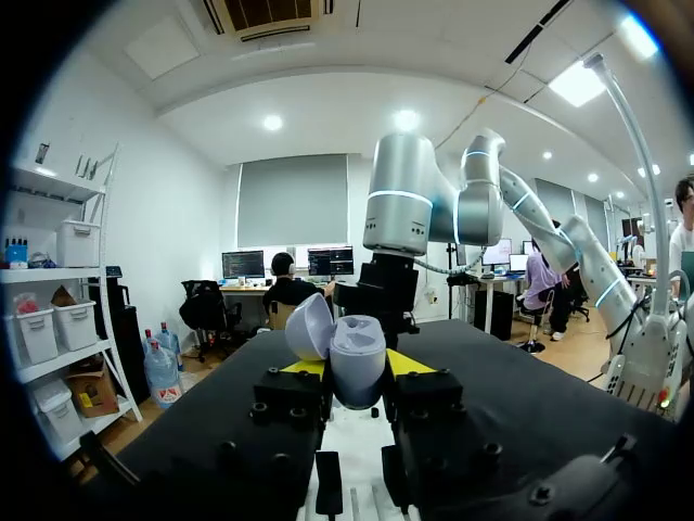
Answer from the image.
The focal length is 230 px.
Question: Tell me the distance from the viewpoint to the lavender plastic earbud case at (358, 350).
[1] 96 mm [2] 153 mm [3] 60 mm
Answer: 1

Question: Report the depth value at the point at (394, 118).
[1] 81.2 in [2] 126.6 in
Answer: 1

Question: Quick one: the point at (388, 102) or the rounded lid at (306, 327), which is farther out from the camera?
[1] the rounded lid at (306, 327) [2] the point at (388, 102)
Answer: 2

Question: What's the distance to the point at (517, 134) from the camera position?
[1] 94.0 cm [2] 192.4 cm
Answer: 2

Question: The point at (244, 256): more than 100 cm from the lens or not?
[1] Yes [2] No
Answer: 1

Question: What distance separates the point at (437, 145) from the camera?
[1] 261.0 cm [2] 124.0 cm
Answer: 1

